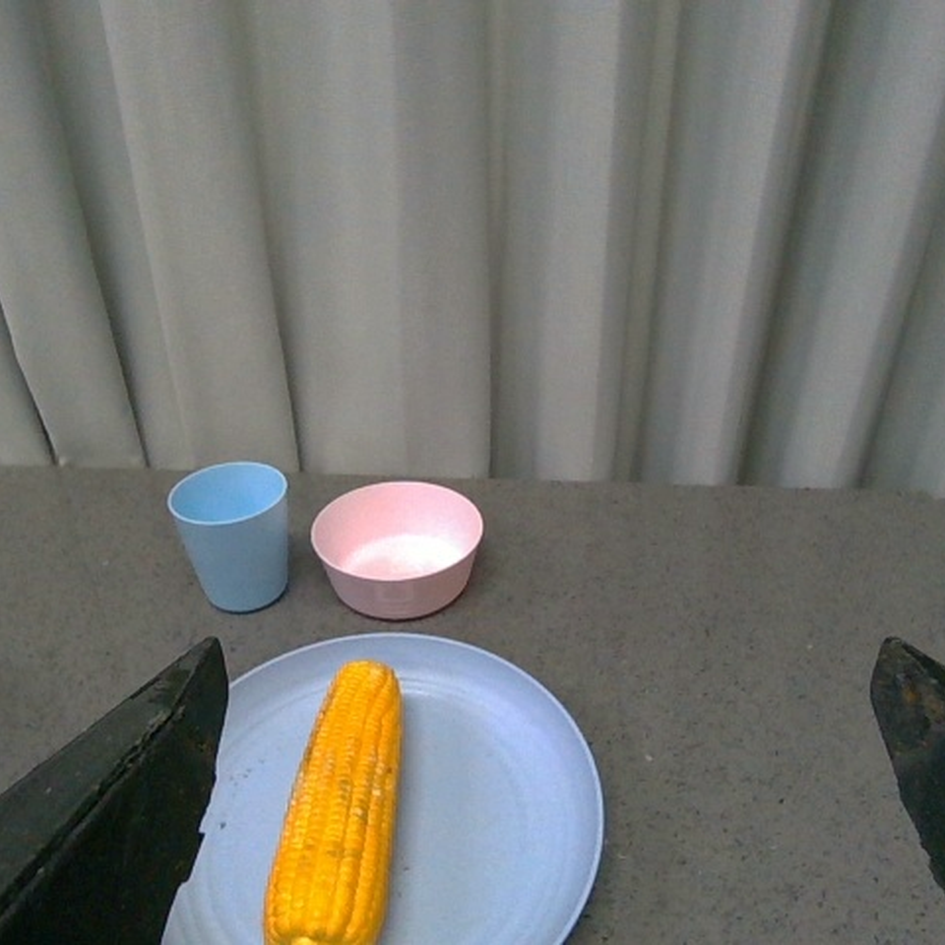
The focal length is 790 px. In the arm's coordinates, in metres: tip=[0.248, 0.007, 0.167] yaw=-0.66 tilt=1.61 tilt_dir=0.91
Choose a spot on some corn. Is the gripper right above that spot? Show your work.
Corn: pixel (331, 867)
Going straight down, the gripper lands: below the image
Offset right in the image ≈ -0.070 m
Offset up in the image ≈ 0.131 m
Image right, in the arm's axes = (cos(yaw), sin(yaw)) = (cos(-0.66), sin(-0.66)) = (0.790, -0.613)
Image up, in the arm's axes = (-sin(yaw), cos(yaw)) = (0.613, 0.790)
Move = offset right × image right + offset up × image up = -0.070 × (0.790, -0.613) + 0.131 × (0.613, 0.790) = (0.025, 0.146) m
New position = tip + move = (0.248, 0.007) + (0.025, 0.146) = (0.273, 0.153) m
Distance to move = √(0.025² + 0.146²) = 0.148 m
Lined up (within 0.02 m)? 0.148 ≥ 0.02, so no
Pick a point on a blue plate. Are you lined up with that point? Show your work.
Blue plate: pixel (501, 802)
Going straight down, the gripper lands: below the image
Offset right in the image ≈ 0.001 m
Offset up in the image ≈ 0.197 m
Image right, in the arm's axes = (cos(yaw), sin(yaw)) = (cos(-0.66), sin(-0.66)) = (0.790, -0.613)
Image up, in the arm's axes = (-sin(yaw), cos(yaw)) = (0.613, 0.790)
Move = offset right × image right + offset up × image up = 0.001 × (0.790, -0.613) + 0.197 × (0.613, 0.790) = (0.122, 0.155) m
New position = tip + move = (0.248, 0.007) + (0.122, 0.155) = (0.370, 0.162) m
Distance to move = √(0.122² + 0.155²) = 0.197 m
Lined up (within 0.02 m)? 0.197 ≥ 0.02, so no
